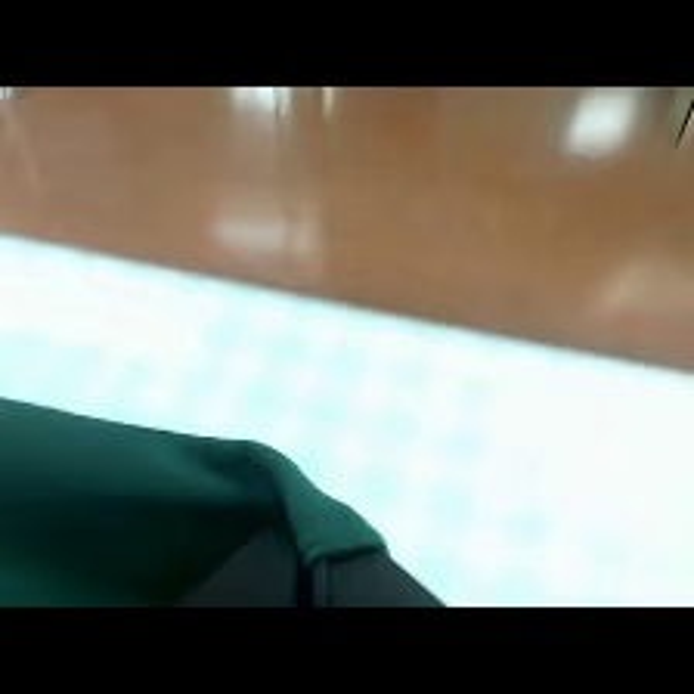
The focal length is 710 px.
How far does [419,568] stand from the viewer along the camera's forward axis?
0.640m
